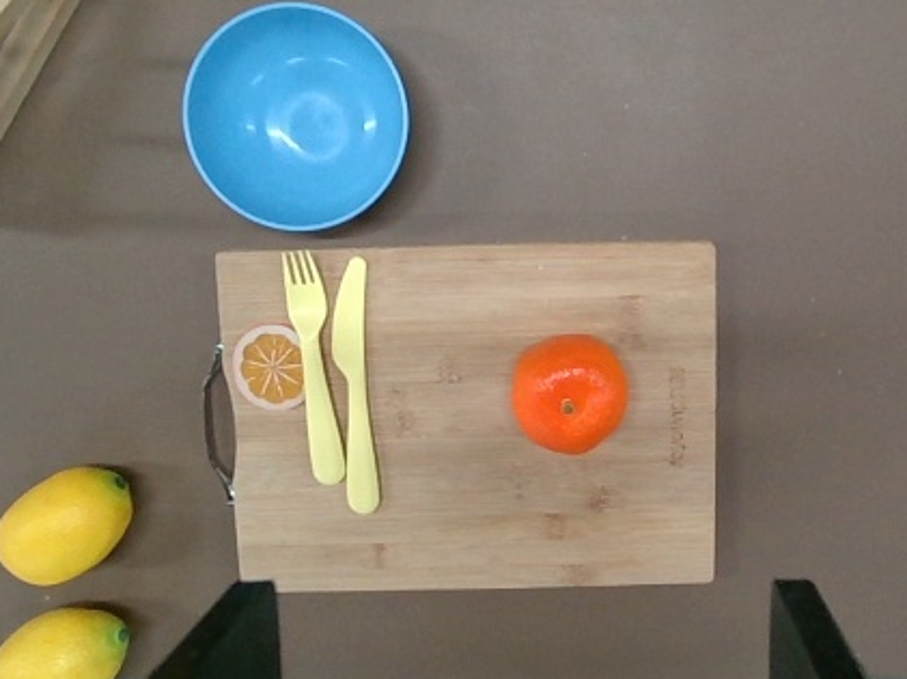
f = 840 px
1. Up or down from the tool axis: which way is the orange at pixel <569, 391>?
down
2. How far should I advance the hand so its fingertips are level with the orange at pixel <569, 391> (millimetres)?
333 millimetres
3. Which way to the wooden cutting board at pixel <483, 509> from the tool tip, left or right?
left
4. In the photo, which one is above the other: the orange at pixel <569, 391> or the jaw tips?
the orange at pixel <569, 391>
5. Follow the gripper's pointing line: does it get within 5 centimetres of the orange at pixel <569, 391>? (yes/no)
yes
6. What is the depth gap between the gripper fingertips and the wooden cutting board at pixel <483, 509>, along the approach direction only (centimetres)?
39.6 centimetres
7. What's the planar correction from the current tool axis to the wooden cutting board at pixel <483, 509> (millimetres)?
56 millimetres left, 128 millimetres down
